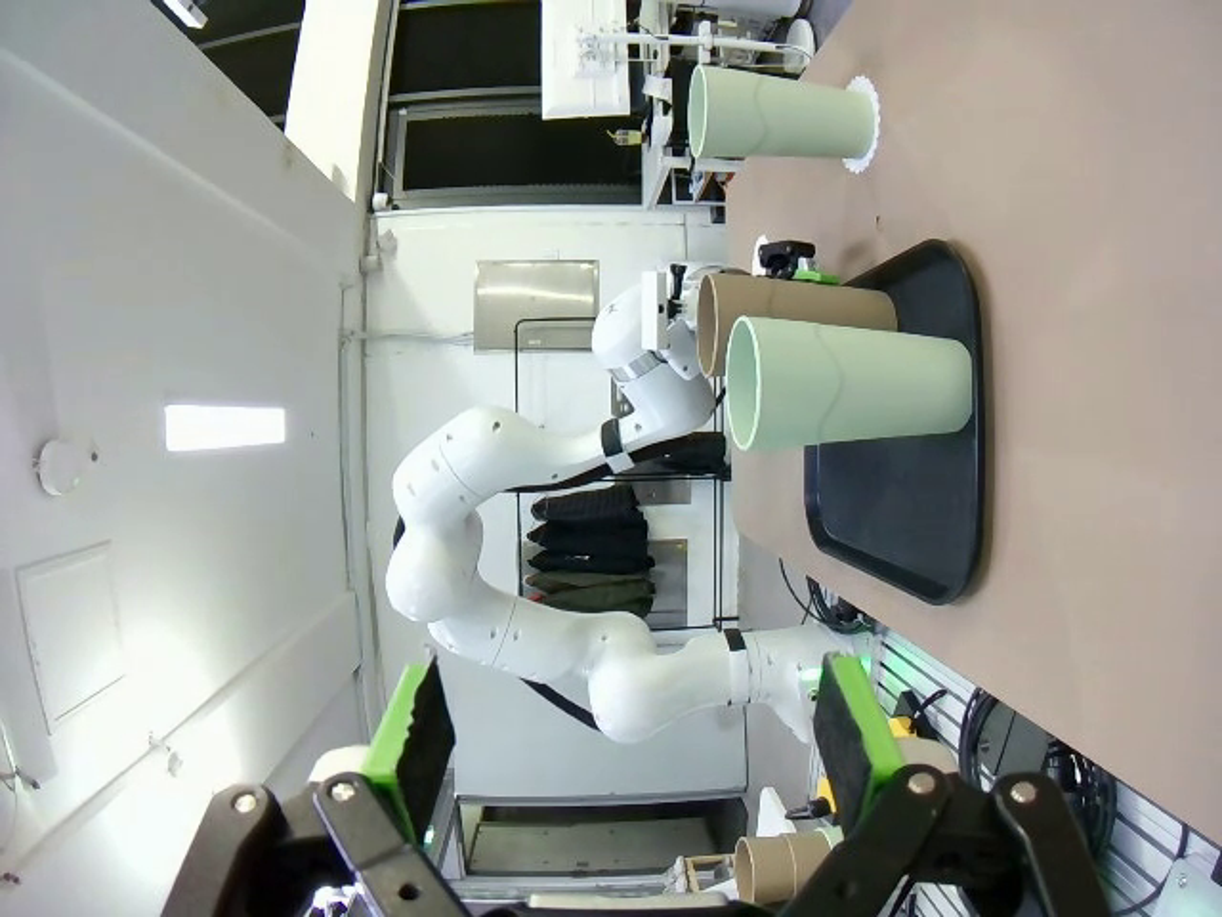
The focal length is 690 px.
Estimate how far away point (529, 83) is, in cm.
434.7
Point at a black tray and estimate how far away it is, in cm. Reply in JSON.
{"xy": [892, 505], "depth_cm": 55.2}
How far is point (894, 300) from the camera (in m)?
0.529
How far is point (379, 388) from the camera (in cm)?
450.3
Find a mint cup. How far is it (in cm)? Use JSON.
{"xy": [808, 383], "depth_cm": 39.8}
